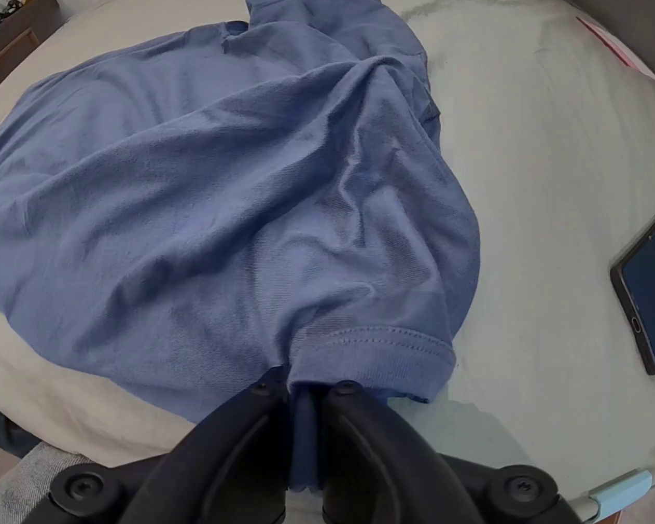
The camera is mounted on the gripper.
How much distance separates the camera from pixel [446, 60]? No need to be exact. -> 20 centimetres
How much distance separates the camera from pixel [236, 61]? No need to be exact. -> 21 centimetres
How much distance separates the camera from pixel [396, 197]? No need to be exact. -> 14 centimetres
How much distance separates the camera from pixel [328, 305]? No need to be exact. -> 12 centimetres
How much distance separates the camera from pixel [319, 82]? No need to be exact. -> 16 centimetres
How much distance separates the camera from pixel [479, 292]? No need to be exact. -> 13 centimetres
